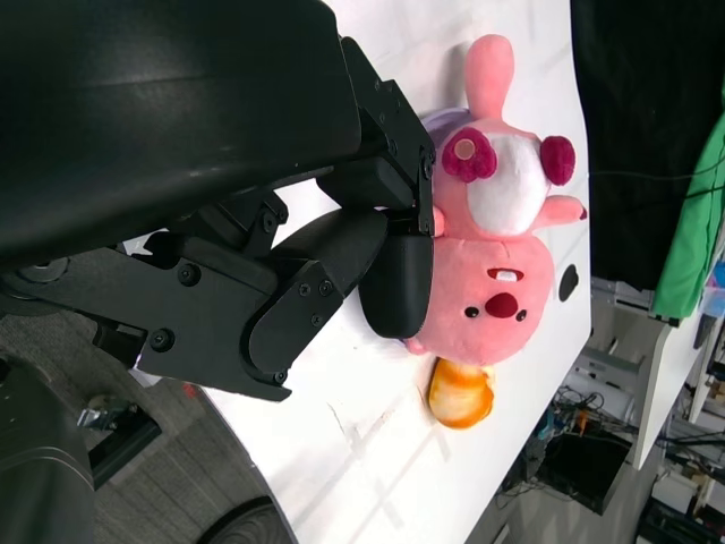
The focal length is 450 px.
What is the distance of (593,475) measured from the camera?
2.761 meters

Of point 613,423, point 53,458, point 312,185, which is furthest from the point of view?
point 613,423

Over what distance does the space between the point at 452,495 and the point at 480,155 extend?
47.1 centimetres

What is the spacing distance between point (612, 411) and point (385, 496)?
2.892 m

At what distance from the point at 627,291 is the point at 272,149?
1.184 metres

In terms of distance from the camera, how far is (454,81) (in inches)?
15.03

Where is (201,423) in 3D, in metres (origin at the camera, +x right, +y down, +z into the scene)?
(-0.429, 0.387, 1.143)

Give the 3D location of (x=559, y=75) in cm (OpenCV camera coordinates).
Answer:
(22.0, -22.8, 51.6)

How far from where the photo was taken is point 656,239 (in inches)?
36.77

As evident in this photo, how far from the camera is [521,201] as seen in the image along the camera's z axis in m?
0.307

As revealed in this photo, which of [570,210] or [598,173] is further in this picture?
[598,173]

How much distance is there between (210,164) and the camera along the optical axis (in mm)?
65

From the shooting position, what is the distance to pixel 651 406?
49.99 inches

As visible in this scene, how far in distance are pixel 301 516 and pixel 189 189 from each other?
383 mm

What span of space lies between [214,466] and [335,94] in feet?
4.335

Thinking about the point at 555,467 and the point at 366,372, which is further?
the point at 555,467

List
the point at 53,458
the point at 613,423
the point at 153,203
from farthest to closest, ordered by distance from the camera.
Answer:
the point at 613,423 > the point at 53,458 > the point at 153,203

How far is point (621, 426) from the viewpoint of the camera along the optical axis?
283.9 cm

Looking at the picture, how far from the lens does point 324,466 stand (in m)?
0.382

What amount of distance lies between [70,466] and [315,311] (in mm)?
446

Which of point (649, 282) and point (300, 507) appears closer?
point (300, 507)

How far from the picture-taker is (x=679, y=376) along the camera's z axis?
1.471 meters

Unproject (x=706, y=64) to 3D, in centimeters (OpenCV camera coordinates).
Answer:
(56.1, -34.6, 73.9)
